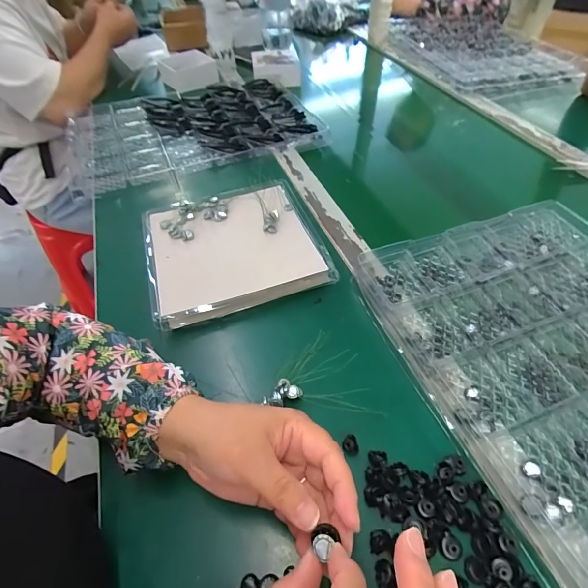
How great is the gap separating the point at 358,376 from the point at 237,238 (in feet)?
0.745

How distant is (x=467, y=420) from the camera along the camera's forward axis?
310 millimetres

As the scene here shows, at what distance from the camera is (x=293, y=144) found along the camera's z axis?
0.655 meters

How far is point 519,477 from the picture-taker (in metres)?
0.282

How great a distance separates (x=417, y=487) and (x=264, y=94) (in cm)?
80.6

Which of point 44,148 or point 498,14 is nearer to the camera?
point 44,148

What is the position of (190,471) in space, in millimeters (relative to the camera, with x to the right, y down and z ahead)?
(-72, 123, 248)

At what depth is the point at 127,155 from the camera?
658 mm

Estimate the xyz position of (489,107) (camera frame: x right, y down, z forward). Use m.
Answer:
(0.420, -0.400, 0.767)

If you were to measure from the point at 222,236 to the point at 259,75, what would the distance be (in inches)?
24.17

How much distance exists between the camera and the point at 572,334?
368mm

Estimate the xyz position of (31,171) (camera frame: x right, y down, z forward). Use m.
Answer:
(-0.683, -0.319, 0.929)

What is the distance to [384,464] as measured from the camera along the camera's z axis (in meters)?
0.296

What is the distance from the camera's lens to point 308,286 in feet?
1.352

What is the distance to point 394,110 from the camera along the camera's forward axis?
5.758 ft

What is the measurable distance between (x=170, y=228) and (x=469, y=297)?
0.377 m

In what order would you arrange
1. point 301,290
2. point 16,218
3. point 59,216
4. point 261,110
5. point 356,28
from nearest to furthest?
point 301,290
point 261,110
point 59,216
point 356,28
point 16,218

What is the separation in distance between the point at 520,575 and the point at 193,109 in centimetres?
83.7

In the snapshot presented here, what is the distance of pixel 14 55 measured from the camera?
2.337 feet

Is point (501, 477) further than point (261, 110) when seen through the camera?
No

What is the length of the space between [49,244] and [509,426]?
135.5 centimetres

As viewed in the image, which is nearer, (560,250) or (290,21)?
(560,250)

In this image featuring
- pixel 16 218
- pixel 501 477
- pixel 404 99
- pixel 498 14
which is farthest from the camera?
pixel 16 218
